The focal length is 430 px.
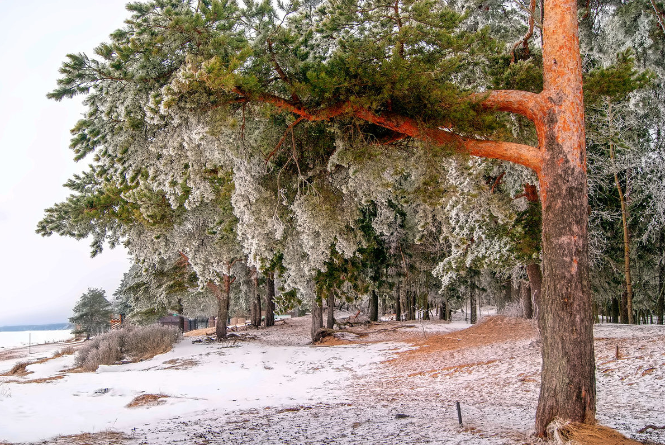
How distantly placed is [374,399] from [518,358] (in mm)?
3809

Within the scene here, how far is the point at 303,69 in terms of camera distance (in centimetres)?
649

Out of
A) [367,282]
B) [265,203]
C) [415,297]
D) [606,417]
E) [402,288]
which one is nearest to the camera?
[606,417]

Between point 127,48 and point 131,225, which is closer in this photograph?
point 127,48

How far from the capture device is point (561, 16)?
5359 millimetres

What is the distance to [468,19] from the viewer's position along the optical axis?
11.5 metres

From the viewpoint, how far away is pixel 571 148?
4985mm

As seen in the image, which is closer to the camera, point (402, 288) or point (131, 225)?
point (131, 225)

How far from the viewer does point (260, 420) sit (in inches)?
252

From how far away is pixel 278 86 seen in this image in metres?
7.14

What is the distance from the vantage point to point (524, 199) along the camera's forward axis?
10.7 m

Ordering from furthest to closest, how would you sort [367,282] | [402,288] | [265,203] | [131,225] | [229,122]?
[402,288]
[367,282]
[131,225]
[265,203]
[229,122]

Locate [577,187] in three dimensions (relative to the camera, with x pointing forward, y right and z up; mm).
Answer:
(4857, 2744, 391)

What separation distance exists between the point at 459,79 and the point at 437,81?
201 centimetres

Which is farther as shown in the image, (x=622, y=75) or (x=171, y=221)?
(x=171, y=221)

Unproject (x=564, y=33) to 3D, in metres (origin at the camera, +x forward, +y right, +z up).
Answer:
(5.33, 2.85, 2.32)

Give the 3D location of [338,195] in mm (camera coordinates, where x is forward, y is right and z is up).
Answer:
(9125, 136, 571)

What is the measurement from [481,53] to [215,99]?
4.40m

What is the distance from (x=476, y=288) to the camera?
907 inches

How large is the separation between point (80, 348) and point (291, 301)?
8.25 metres

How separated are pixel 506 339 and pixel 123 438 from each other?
10075mm

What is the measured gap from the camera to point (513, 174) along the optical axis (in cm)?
1063

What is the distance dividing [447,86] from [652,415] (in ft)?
15.8
